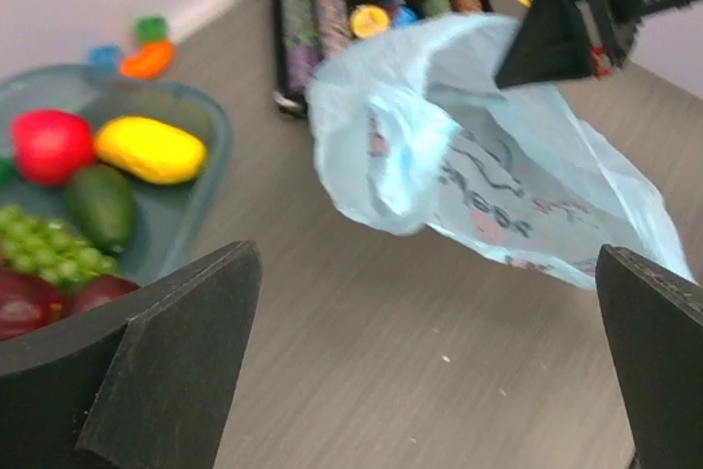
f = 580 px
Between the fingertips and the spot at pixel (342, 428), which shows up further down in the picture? In the picture, the spot at pixel (342, 428) appears further down.
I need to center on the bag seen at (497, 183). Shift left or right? Right.
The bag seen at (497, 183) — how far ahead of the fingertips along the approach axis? About 20.4 cm along the axis.
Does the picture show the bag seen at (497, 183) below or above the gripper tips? In the picture, the bag seen at (497, 183) is above the gripper tips.
